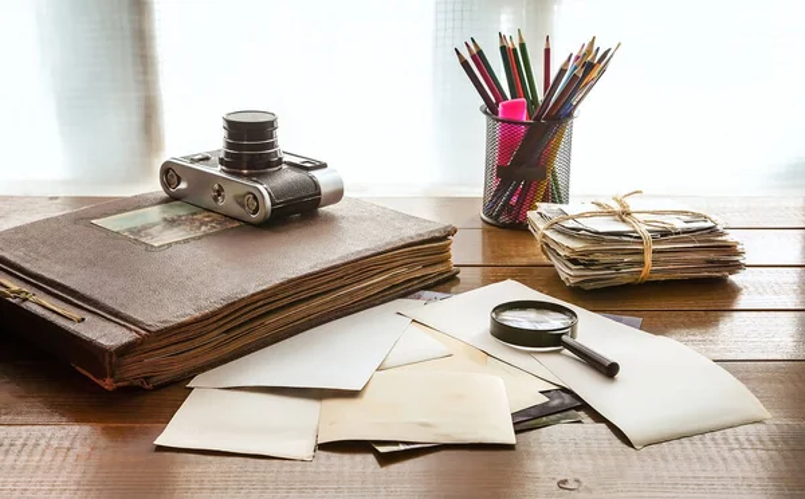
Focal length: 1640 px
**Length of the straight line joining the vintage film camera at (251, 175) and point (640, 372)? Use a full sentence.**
The distance separating the vintage film camera at (251, 175) and point (640, 372) is roughly 332mm.

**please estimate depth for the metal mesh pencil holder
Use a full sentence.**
The metal mesh pencil holder is at a depth of 1267mm.

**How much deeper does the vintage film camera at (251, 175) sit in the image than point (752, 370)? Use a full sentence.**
Compared with point (752, 370), the vintage film camera at (251, 175) is farther from the lens by 158mm.

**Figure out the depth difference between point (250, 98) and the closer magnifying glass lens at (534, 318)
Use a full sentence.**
The range offset of point (250, 98) beyond the magnifying glass lens at (534, 318) is 506mm.

